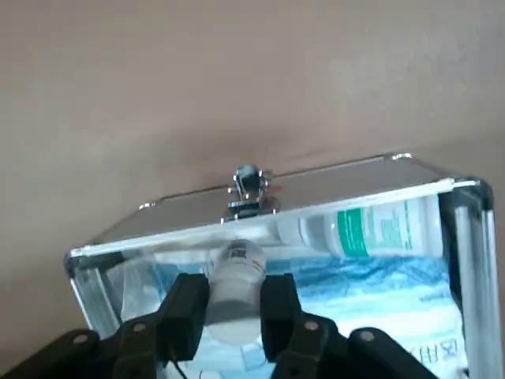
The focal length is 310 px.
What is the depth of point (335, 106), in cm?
26.2
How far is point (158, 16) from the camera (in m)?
0.261
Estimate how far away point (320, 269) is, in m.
0.199
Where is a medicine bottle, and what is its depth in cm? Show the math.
Location: (234, 286)
Opposite edges: (210, 290), (259, 295)
Apparent size = √((259 − 210)² + (295 − 290)²) = 49 px
Actual size ≈ 2.1 cm
Distance from the camera = focal length × actual size / apparent size = 310 × 2.1 / 49 = 13.3 cm
